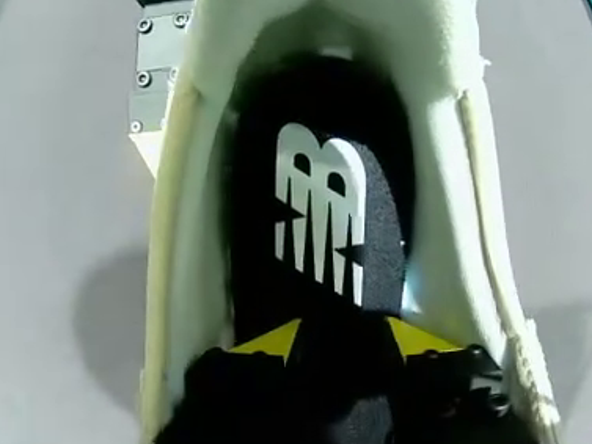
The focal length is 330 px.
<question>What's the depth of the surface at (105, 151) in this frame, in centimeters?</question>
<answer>roughly 15cm</answer>
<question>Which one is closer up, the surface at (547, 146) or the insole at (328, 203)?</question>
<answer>the insole at (328, 203)</answer>
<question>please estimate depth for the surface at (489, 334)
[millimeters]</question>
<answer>roughly 73mm</answer>
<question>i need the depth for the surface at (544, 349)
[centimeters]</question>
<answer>roughly 15cm</answer>
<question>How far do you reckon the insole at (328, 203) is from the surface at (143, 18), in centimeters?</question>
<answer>roughly 10cm</answer>
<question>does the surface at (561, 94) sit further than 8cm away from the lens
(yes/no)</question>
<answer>yes</answer>
